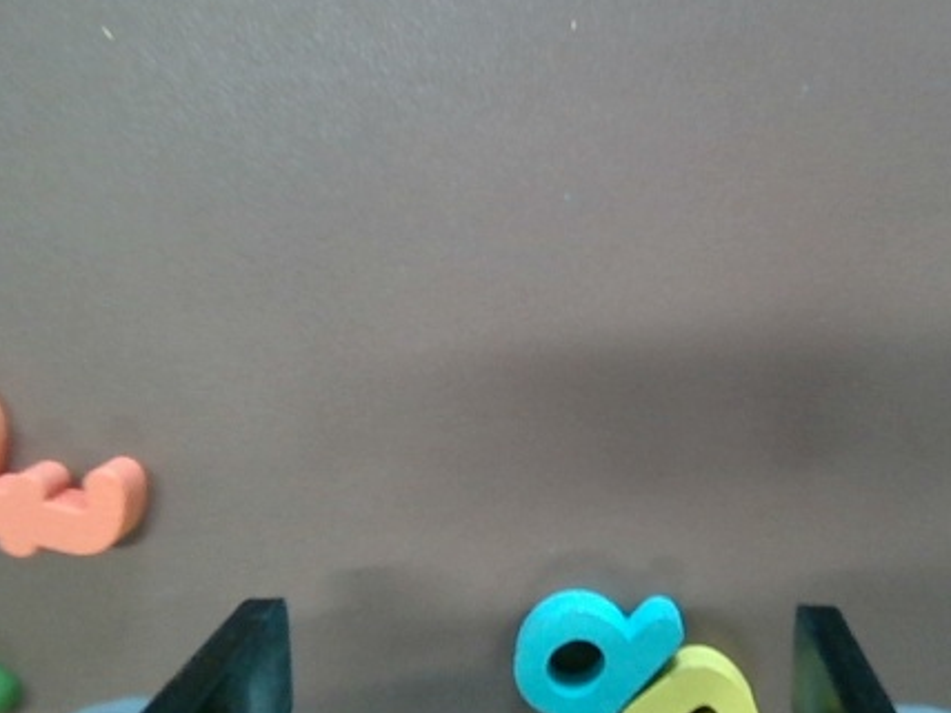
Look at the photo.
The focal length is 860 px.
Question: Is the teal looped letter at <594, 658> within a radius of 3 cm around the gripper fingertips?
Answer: yes

